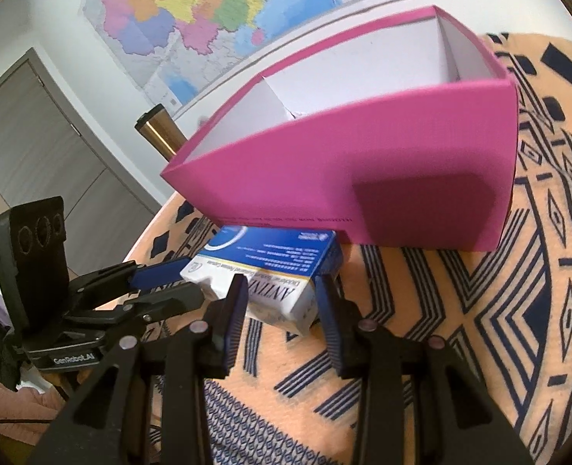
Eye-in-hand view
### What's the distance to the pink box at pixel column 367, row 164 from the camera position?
102 mm

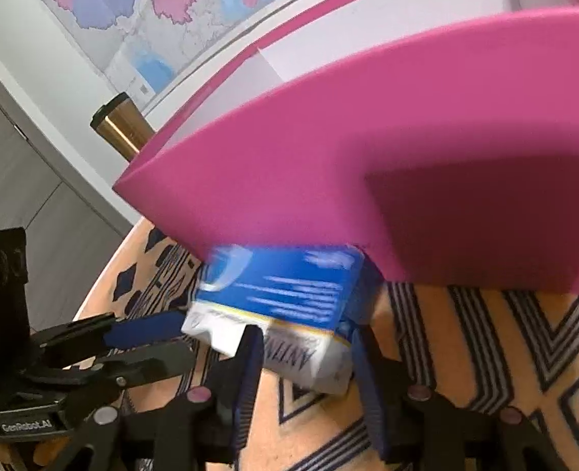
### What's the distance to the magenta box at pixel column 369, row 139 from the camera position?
82 mm

